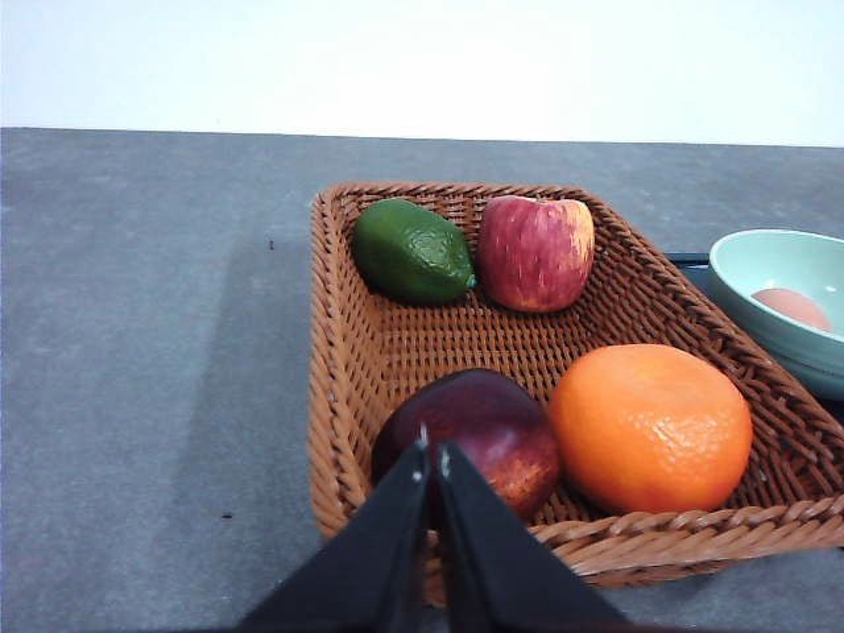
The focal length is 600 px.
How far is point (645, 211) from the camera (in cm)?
57.7
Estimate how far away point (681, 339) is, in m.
0.302
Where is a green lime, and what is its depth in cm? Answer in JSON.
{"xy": [412, 252], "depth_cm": 34.9}
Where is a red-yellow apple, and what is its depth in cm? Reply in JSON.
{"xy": [537, 252], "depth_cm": 33.8}
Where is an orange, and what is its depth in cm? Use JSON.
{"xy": [649, 425], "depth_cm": 21.7}
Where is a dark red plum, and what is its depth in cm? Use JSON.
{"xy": [468, 437], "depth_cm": 20.3}
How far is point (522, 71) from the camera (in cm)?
70.3
